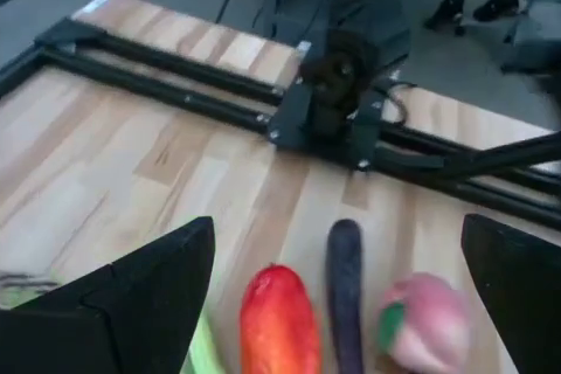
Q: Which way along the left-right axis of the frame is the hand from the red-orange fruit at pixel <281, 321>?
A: Right.
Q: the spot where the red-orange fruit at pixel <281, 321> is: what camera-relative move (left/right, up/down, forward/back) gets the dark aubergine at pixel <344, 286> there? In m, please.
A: 0.053 m left, 0.009 m down, 0.055 m back.
